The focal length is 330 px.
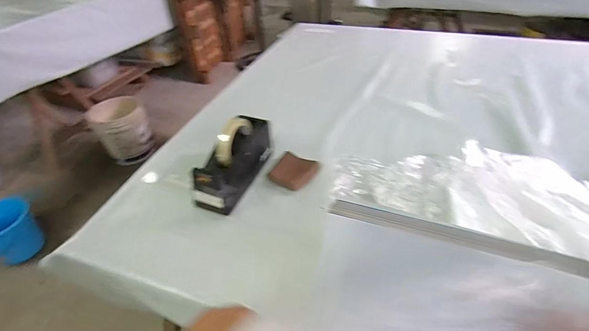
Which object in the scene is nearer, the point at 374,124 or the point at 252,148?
the point at 252,148

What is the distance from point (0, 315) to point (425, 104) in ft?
6.52

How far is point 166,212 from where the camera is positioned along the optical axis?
2.021ft

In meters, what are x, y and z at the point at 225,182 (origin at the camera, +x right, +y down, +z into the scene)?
(-0.120, 0.030, 0.576)

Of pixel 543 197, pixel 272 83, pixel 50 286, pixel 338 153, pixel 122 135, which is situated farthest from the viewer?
pixel 122 135

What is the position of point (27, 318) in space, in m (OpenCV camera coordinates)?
(-1.106, 0.636, 1.350)

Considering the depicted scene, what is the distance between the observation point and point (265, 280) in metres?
0.51

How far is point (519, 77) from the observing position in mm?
1013

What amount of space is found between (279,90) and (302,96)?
71mm

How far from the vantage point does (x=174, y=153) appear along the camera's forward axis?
76.3cm

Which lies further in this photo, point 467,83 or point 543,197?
point 467,83

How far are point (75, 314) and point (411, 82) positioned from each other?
1634 millimetres

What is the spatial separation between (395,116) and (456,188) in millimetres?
332

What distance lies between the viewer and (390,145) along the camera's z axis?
769 millimetres

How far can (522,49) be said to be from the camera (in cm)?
121.1

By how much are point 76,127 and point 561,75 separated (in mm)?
2664

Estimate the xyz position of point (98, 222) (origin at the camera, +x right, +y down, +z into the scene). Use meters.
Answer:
(-0.367, 0.108, 0.615)

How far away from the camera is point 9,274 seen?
1569mm

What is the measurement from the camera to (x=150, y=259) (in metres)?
0.55

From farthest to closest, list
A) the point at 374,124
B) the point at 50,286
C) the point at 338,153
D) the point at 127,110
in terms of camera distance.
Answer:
1. the point at 127,110
2. the point at 50,286
3. the point at 374,124
4. the point at 338,153

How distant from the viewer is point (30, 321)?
135.5 centimetres

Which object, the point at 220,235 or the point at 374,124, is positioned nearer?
the point at 220,235

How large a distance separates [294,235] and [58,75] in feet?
7.83
